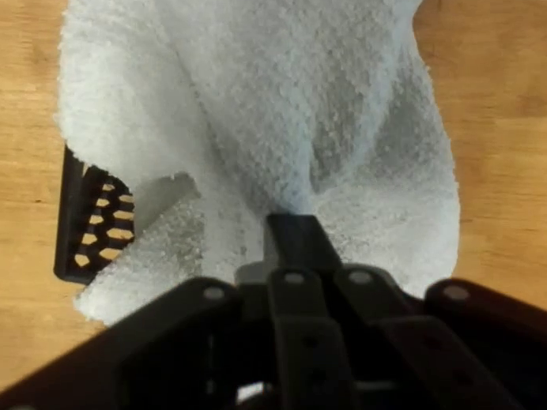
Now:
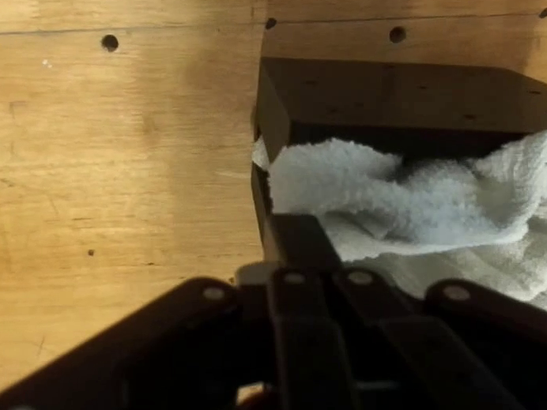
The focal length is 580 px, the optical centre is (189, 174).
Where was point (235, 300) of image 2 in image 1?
on the gripper
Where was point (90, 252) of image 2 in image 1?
out of view
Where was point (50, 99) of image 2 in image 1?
out of view
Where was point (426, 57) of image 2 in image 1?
hidden
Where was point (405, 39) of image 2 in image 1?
out of view
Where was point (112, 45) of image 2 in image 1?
out of view
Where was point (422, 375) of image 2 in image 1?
on the gripper
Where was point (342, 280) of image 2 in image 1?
on the gripper
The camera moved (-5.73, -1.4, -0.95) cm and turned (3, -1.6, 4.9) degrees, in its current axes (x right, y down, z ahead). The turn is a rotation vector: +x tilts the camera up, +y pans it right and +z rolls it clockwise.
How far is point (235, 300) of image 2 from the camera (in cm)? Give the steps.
Match in image 1: it moves with the camera, so can't triangulate
Depth ≈ 12.2 cm
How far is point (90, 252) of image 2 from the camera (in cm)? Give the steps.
Match in image 1: out of view, so can't triangulate
Depth ≈ 37.7 cm
